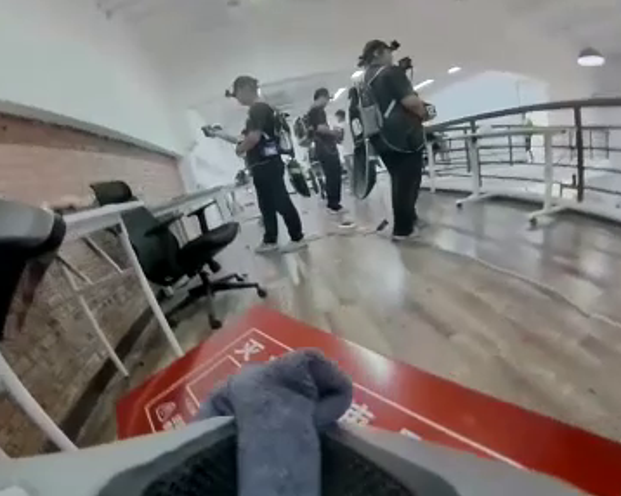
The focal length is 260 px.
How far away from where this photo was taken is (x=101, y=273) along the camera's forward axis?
1.28 meters

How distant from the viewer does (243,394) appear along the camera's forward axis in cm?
8.5

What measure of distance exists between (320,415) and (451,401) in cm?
9.0

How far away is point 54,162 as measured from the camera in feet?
3.56

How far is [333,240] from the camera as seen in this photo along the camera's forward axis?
2.56 m

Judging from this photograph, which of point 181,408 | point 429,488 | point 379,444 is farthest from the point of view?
point 181,408

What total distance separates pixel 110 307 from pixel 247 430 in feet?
5.67

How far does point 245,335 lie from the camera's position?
24.3cm

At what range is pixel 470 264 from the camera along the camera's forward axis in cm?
147.9

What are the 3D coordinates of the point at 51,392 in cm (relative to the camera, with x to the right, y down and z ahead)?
(-105.6, 55.8, 66.3)

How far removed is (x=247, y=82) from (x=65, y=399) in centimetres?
257.5

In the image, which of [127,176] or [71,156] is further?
[127,176]

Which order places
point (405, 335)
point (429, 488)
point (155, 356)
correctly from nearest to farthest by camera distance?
point (429, 488), point (405, 335), point (155, 356)

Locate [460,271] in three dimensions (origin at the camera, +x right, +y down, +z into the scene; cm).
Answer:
(87.4, 11.6, 143.0)

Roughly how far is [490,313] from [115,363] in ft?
5.87

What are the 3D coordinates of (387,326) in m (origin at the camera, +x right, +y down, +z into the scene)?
(0.339, 0.335, 1.084)

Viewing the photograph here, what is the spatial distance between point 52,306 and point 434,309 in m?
1.78

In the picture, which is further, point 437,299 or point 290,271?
point 290,271

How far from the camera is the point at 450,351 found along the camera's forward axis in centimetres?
86.0

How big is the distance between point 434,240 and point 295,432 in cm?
216.3

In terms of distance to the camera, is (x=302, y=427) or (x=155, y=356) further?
(x=155, y=356)

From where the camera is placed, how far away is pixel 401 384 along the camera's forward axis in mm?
145

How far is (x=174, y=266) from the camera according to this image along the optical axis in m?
1.40
